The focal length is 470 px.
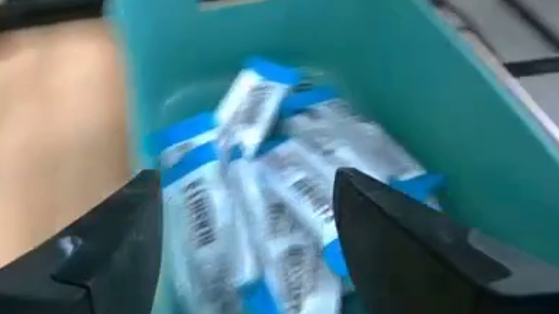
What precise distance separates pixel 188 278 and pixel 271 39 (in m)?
0.154

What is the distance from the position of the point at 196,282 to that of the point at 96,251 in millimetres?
135

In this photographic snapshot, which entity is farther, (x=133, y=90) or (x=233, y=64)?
(x=233, y=64)

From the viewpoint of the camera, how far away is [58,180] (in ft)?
0.813

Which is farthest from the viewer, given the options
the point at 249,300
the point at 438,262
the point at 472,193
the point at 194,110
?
the point at 194,110

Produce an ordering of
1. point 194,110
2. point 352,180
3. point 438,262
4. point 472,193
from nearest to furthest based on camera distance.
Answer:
1. point 438,262
2. point 352,180
3. point 472,193
4. point 194,110

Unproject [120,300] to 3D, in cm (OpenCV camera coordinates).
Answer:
(-2.4, 2.1, 6.9)

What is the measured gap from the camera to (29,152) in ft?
0.846

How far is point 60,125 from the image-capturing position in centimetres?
27.2

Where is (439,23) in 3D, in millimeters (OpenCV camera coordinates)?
(71, -60, 217)

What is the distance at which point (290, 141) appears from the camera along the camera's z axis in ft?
0.793

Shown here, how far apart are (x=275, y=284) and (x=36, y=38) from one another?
0.261 meters

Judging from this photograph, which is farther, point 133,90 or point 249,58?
point 249,58

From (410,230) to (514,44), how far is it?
177.5 cm

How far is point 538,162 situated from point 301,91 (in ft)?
0.425

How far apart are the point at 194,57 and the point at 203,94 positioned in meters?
0.024

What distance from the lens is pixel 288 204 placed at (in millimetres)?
213

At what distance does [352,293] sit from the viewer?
0.210 meters

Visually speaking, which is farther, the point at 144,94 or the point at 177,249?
the point at 144,94

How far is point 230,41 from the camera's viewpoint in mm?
278

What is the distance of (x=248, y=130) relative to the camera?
9.70 inches

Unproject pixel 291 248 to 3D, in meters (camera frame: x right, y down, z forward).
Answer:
(0.004, 0.037, 0.203)

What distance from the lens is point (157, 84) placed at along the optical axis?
0.267 m
